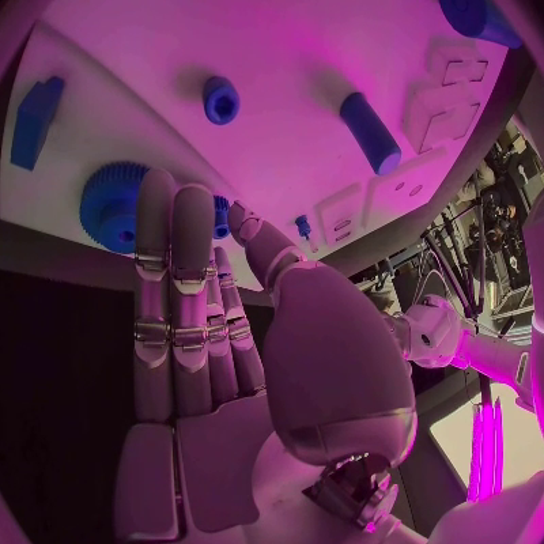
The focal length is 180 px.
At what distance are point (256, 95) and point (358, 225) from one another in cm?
22.6

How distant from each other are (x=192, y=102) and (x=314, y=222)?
0.567ft

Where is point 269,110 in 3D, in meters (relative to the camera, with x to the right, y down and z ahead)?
(-0.001, -0.064, 0.078)

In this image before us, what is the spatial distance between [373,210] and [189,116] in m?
0.232

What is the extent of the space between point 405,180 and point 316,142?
149 millimetres

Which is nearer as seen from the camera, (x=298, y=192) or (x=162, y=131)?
(x=162, y=131)

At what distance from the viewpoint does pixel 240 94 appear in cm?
6.6

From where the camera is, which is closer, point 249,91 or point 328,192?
point 249,91

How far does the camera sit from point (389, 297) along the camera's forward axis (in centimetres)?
147.9

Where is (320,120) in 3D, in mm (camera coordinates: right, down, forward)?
(28, -70, 91)

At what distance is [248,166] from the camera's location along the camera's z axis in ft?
0.356

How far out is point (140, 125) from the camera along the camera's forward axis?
6.5 centimetres

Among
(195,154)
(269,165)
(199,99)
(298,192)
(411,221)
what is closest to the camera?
(199,99)

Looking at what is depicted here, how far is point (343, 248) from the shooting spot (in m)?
0.336

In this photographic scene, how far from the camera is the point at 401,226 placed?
355mm

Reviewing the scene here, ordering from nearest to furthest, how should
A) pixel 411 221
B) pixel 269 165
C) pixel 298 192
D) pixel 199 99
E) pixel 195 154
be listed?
pixel 199 99 → pixel 195 154 → pixel 269 165 → pixel 298 192 → pixel 411 221

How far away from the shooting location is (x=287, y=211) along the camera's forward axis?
17.7cm

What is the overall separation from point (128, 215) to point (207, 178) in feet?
0.175

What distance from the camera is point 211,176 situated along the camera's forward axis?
112 mm

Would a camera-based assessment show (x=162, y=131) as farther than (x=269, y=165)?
No

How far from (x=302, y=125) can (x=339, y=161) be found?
58mm

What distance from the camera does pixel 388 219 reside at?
27.8 centimetres

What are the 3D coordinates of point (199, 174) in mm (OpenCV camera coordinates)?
(-46, -51, 107)
